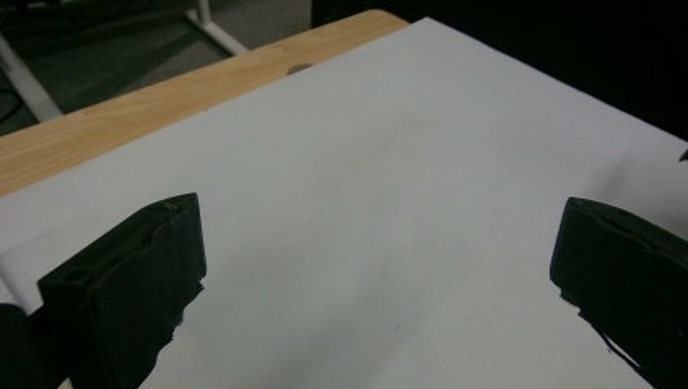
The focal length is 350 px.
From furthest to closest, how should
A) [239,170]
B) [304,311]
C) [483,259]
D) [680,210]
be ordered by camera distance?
[680,210] → [239,170] → [483,259] → [304,311]

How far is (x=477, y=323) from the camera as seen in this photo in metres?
0.24

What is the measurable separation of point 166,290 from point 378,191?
24.4cm

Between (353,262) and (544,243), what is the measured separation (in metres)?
0.17

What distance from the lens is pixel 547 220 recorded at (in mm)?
313

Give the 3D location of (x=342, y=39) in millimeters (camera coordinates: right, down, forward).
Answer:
(-3, -224, 509)

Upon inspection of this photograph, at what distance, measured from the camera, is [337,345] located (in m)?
0.22

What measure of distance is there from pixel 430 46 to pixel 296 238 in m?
0.37

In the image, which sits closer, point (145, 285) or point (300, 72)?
point (145, 285)

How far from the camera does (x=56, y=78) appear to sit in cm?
127.9

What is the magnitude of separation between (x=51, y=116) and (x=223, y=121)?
112.9 centimetres

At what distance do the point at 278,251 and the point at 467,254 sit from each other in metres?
0.15

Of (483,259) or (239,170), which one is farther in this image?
(239,170)

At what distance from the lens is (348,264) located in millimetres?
256

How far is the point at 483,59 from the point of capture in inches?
19.41

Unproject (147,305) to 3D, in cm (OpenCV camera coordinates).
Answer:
(-3.7, 2.1, 6.6)

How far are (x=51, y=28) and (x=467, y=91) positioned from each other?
1.81 metres

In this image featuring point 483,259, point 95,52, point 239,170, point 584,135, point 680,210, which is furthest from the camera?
point 95,52

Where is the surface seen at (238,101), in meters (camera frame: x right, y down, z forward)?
(-0.108, -0.094, 0.358)

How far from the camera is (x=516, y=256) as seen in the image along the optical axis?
283 mm

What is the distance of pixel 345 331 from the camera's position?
22.5cm

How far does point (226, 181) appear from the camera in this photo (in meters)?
0.29

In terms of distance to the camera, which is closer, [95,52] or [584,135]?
[584,135]
